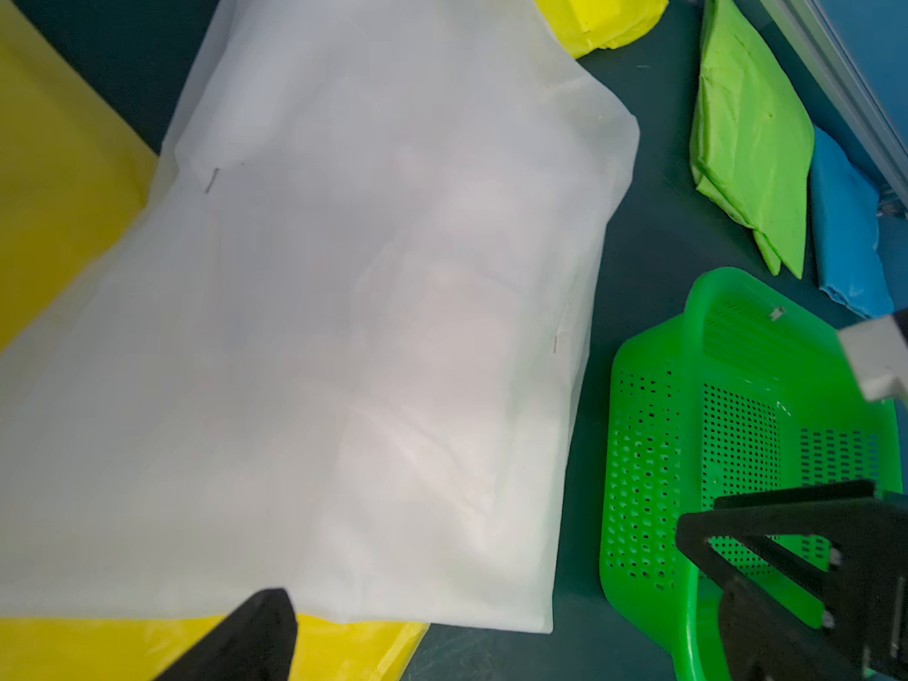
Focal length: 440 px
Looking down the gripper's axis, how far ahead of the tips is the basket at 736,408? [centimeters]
29.1 cm more.
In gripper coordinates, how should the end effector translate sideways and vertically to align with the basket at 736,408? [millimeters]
Shift 226 mm to the right and 181 mm down.
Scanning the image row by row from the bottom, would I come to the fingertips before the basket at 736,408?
Yes.
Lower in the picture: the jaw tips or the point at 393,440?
In the picture, the jaw tips appear lower than the point at 393,440.
